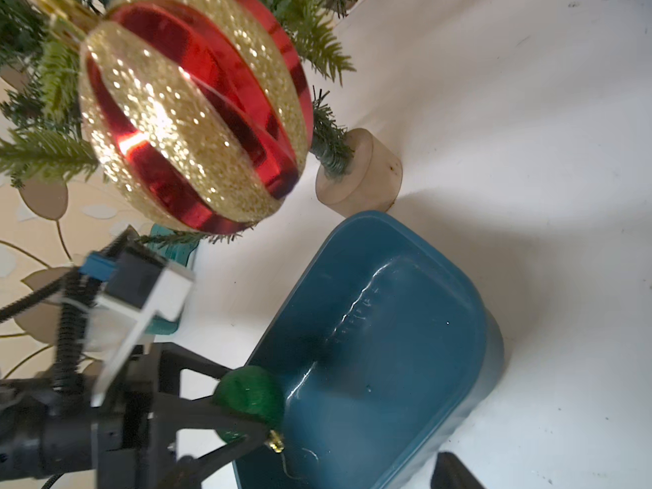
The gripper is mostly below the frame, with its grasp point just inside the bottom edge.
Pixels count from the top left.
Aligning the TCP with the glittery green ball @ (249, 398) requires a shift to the left.
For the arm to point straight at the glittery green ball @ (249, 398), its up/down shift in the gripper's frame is 10.8 cm down.
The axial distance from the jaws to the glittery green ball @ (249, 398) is 14.1 cm.
